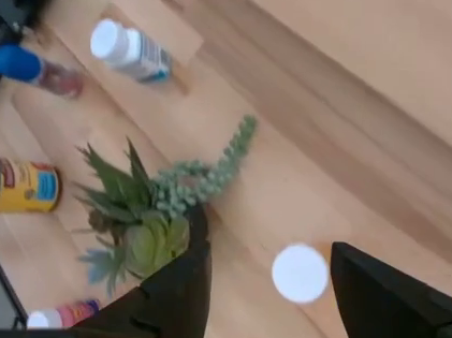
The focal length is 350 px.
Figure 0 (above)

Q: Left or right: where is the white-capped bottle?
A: Left.
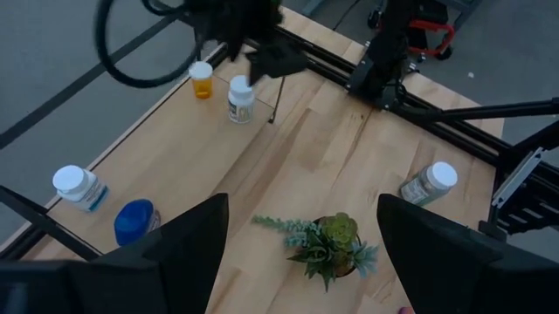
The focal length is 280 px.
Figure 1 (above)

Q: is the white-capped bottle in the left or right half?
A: Left.
